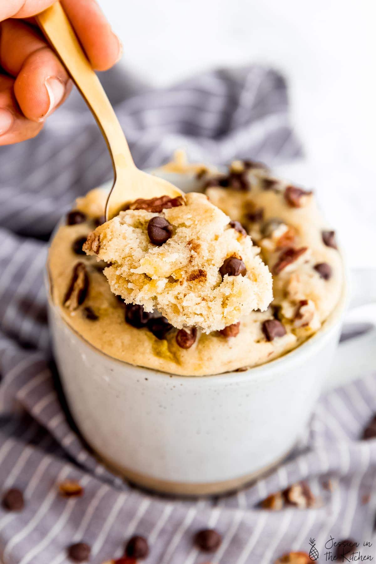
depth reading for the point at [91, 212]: 0.302m
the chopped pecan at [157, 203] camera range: 0.267m
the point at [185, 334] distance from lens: 0.260m
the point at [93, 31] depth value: 0.284m
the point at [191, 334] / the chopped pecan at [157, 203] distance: 0.042m
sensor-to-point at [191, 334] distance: 0.261m
